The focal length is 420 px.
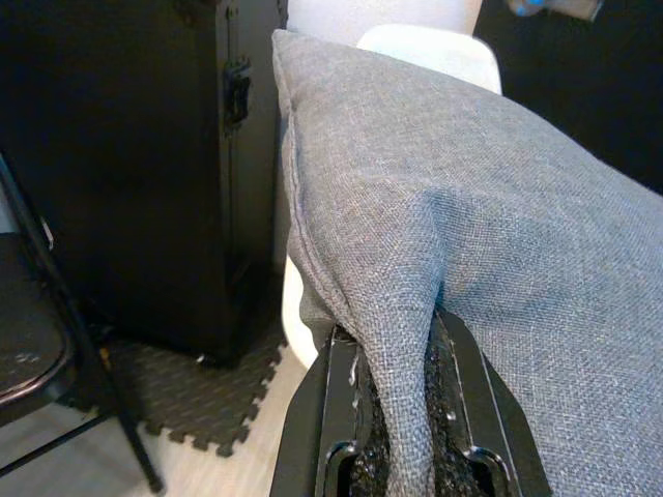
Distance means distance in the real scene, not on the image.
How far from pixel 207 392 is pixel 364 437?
946 millimetres

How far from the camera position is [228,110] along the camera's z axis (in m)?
0.666

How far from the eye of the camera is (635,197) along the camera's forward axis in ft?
0.573

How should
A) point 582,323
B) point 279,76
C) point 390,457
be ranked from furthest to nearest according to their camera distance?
point 279,76
point 582,323
point 390,457

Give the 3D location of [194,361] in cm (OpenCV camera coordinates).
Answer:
(-31.8, 25.3, 97.5)

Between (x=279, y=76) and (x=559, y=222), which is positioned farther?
(x=279, y=76)

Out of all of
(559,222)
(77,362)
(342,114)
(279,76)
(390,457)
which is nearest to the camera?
(390,457)

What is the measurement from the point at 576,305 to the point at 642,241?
53mm

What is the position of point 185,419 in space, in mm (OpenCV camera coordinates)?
(-305, 349, 885)

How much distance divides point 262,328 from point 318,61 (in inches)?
34.36

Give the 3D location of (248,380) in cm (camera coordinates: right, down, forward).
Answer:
(-19.1, 28.9, 95.3)

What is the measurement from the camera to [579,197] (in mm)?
154

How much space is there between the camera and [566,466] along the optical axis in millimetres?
87

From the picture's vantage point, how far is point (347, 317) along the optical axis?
93mm

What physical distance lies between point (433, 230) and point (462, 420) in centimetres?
5.0

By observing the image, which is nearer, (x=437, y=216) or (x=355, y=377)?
(x=355, y=377)

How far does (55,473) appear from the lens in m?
0.795

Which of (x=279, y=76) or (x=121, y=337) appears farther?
(x=121, y=337)

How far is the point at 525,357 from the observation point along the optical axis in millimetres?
108

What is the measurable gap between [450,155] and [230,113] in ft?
1.921

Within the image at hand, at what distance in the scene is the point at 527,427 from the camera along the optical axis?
70 millimetres

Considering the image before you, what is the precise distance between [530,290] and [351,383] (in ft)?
0.221

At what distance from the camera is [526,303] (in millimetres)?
117
